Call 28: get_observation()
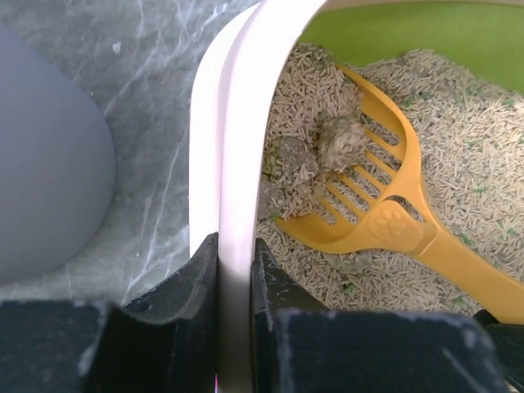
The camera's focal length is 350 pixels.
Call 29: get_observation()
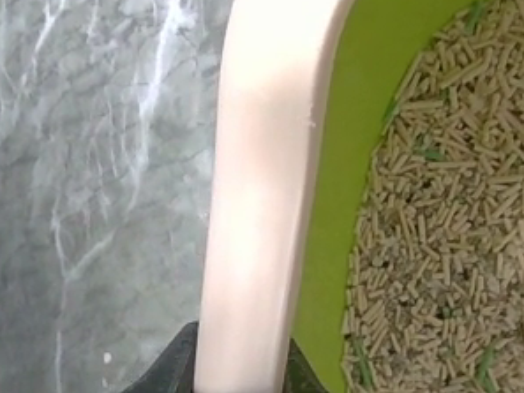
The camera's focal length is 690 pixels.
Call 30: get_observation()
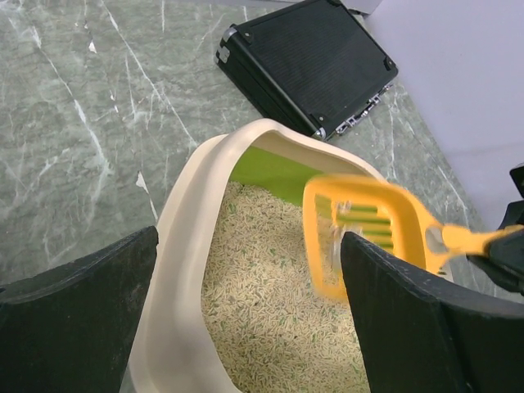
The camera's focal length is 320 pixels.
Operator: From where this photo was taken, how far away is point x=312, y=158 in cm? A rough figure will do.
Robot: Approx. 34 cm
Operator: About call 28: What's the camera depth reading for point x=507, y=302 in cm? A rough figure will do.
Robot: Approx. 16 cm
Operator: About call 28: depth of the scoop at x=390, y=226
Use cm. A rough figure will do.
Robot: Approx. 19 cm
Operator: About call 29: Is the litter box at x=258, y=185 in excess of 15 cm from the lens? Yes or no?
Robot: No
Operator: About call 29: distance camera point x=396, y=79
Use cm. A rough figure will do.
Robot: Approx. 21 cm
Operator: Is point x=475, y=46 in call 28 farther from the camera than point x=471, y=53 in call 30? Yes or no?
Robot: No
